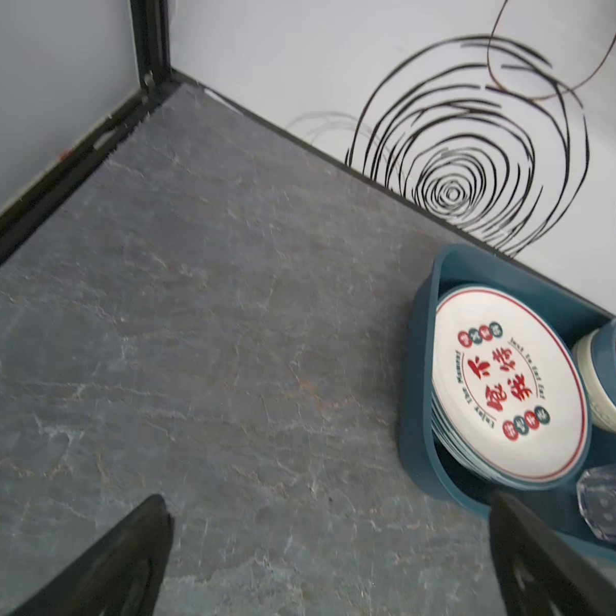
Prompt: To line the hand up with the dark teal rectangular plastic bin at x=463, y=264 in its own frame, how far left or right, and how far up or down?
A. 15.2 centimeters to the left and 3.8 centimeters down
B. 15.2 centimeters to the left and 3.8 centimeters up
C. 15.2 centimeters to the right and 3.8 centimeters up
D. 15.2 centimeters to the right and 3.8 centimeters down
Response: D

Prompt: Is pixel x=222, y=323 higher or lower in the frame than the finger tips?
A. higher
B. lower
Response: A

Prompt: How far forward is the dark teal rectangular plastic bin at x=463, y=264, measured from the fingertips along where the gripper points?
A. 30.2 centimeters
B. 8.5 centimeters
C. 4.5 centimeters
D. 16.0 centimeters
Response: A

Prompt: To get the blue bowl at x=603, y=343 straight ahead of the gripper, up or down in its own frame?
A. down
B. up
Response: A

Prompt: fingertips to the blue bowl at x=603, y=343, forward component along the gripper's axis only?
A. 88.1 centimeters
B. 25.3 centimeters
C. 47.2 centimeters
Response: B

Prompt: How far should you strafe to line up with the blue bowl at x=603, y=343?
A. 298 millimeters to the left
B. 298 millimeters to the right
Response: B

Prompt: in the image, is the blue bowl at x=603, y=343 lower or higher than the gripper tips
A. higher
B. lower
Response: A

